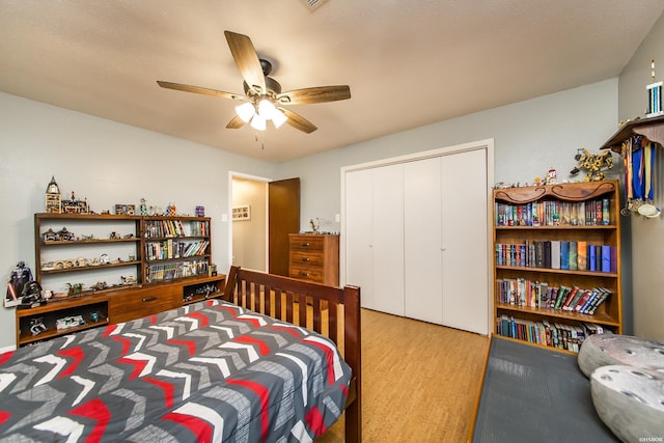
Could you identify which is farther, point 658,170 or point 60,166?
point 60,166

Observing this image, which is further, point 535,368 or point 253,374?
point 535,368

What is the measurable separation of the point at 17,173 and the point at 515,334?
15.9ft

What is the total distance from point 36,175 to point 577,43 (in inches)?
182

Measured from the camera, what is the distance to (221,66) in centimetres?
183

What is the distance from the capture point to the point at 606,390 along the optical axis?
97 cm

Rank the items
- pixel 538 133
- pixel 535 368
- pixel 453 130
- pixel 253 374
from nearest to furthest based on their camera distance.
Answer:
pixel 253 374, pixel 535 368, pixel 538 133, pixel 453 130

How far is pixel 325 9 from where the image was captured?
4.48 feet

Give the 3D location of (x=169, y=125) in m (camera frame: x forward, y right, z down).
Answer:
(2.89, -1.95, -1.16)

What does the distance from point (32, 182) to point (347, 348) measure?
3277mm

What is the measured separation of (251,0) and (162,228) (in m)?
2.74

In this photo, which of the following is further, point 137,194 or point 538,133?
point 137,194

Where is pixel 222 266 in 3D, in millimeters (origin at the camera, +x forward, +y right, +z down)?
(3779, -1718, 700)

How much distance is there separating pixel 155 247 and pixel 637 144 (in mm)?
4417

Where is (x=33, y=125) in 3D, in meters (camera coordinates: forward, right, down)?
(2.30, -2.85, -0.92)

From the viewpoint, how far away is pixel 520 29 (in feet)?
4.96

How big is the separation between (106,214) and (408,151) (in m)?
3.57

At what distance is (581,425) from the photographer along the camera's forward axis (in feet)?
3.34

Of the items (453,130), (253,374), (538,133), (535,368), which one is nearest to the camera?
(253,374)

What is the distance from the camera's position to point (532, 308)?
2162 millimetres

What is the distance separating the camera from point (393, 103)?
242 centimetres

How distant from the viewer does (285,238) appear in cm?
432

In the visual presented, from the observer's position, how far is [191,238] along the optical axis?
3.37m
